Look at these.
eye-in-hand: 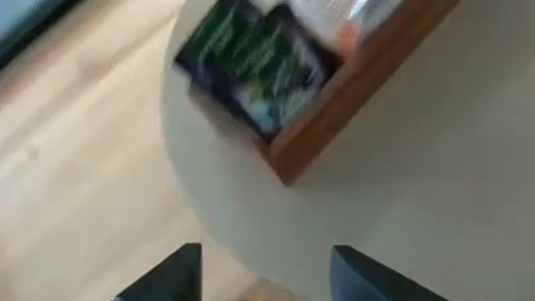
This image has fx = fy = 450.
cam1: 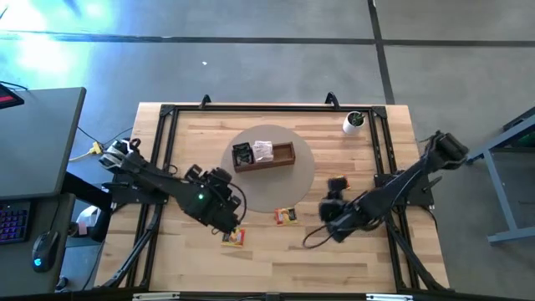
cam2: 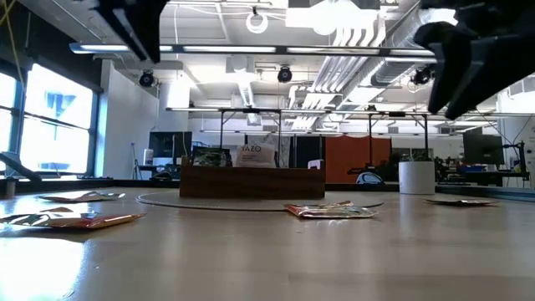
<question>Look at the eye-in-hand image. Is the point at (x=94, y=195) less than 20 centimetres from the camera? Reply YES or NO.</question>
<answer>NO</answer>
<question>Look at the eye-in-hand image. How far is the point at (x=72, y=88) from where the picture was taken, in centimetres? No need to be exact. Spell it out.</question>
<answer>forty-one centimetres</answer>
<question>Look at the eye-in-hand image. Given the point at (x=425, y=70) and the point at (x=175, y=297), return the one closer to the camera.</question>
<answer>the point at (x=175, y=297)</answer>
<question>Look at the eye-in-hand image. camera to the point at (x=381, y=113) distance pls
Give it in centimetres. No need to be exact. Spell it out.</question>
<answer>thirty-two centimetres</answer>
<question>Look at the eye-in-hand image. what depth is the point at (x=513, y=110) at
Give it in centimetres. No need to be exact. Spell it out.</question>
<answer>twenty-nine centimetres</answer>
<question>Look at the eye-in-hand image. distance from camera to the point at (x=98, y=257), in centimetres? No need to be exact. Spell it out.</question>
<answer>thirty-three centimetres</answer>
